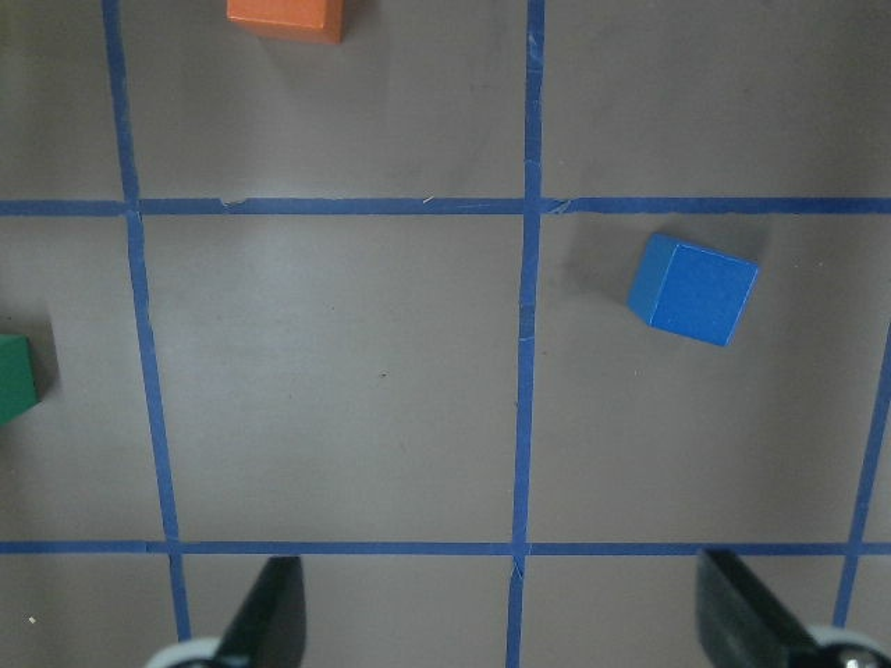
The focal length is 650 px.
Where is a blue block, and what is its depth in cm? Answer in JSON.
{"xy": [691, 288], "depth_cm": 35.6}
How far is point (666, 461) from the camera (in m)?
0.440
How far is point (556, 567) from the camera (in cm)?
46.2
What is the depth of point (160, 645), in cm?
48.3
